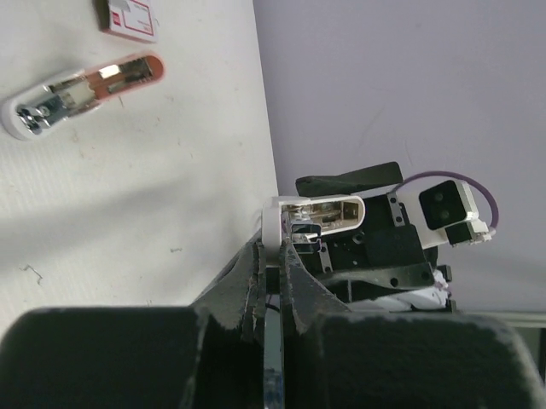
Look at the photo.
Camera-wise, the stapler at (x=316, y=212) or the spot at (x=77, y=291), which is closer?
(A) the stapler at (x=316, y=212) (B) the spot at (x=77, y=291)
(A)
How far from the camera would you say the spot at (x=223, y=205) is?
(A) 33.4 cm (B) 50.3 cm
(B)
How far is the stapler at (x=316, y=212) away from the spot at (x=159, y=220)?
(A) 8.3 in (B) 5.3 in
(A)
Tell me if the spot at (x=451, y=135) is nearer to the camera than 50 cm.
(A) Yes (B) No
(B)
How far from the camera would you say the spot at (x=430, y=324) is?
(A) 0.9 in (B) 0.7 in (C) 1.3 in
(C)
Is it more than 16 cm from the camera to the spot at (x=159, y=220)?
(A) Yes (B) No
(A)
